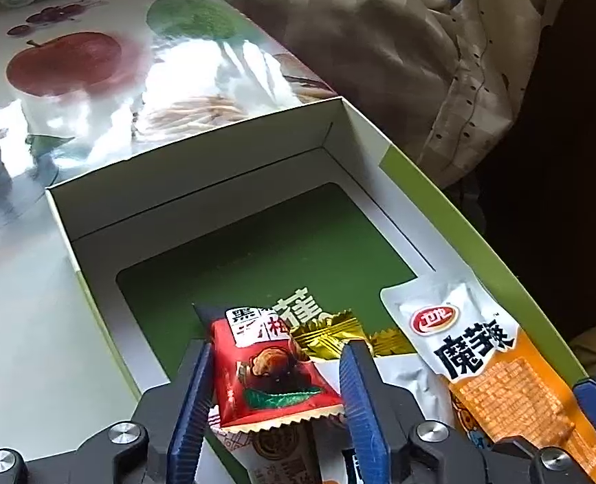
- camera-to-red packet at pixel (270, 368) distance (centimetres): 12
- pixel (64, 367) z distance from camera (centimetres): 13
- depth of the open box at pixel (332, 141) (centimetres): 22
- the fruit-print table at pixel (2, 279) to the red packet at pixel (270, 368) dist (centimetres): 12
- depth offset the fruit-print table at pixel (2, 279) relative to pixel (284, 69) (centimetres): -13
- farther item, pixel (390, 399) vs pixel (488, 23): pixel (488, 23)
